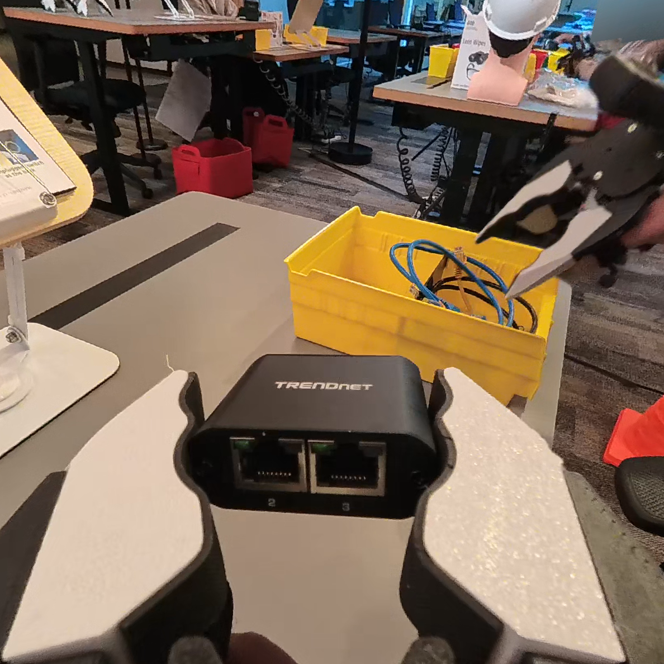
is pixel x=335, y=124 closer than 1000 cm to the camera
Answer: Yes.
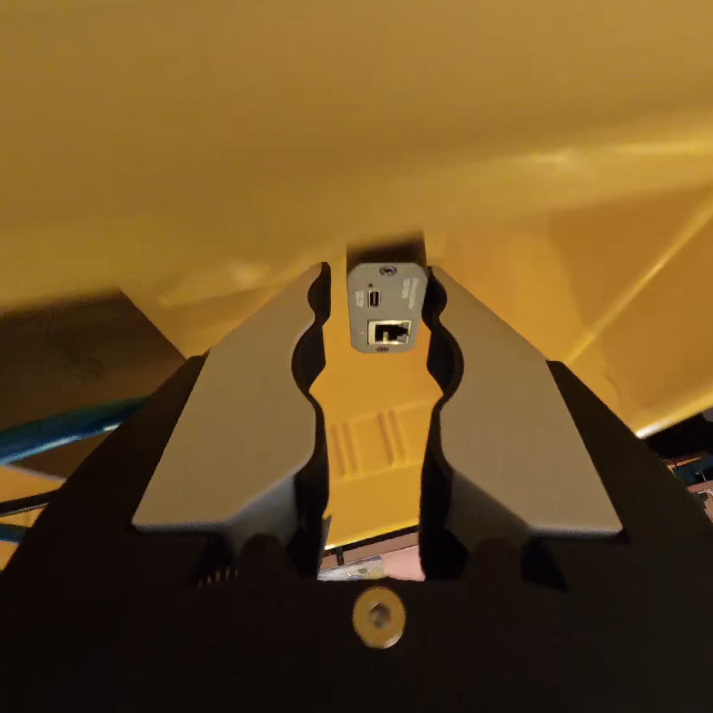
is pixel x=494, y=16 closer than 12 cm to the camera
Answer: Yes.
